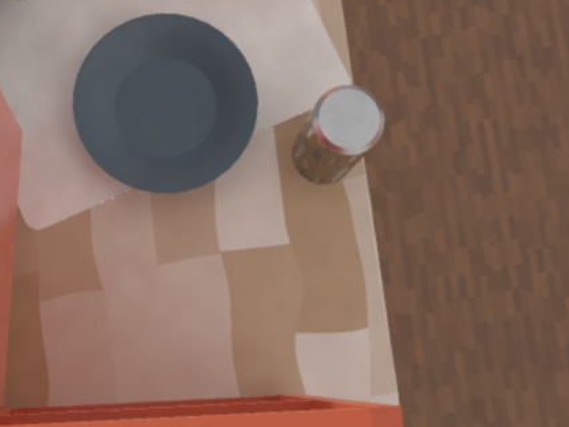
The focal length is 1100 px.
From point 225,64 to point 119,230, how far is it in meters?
0.167

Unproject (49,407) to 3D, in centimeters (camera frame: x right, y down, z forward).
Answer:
(-18.9, 15.6, 87.2)

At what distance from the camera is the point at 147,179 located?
90.7 centimetres

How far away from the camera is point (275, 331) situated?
3.010 ft

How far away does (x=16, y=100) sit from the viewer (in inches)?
36.21

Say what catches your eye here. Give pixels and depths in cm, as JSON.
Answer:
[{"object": "plate", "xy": [165, 103], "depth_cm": 93.0}, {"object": "can", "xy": [337, 134], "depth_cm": 81.0}]

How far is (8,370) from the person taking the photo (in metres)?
0.887

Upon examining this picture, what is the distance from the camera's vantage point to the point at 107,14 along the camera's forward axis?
0.940 meters

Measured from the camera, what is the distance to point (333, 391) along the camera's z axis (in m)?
0.916

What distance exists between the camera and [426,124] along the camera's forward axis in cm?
175.3

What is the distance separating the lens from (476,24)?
5.864 ft

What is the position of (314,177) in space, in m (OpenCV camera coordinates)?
(0.024, -0.030, 0.915)
